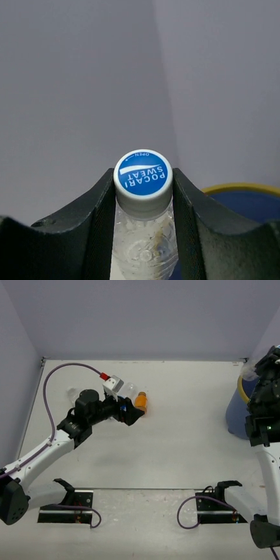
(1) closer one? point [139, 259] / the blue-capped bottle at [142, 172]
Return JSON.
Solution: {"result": "blue-capped bottle at [142, 172]"}
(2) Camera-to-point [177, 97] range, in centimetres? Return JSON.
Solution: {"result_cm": 66.0}
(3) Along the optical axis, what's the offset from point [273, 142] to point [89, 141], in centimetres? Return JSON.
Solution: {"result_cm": 24.4}
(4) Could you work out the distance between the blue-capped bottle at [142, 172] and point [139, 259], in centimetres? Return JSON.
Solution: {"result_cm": 7.2}
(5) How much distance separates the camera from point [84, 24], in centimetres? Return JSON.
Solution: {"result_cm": 52.8}
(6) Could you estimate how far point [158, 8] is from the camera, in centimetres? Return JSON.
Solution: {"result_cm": 56.9}
